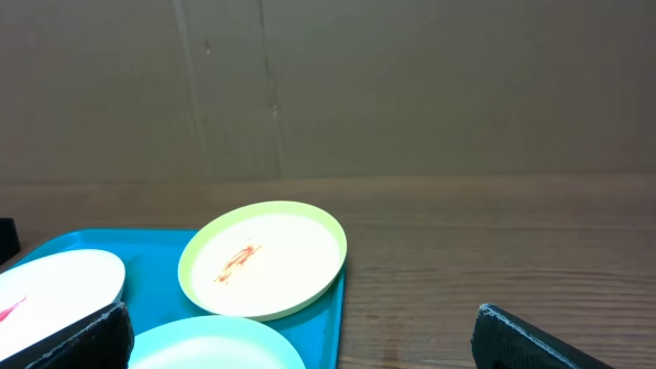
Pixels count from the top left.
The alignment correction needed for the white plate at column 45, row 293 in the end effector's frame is 29.3 centimetres to the left and 20.1 centimetres down.
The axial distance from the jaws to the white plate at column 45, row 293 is 24.5 centimetres.
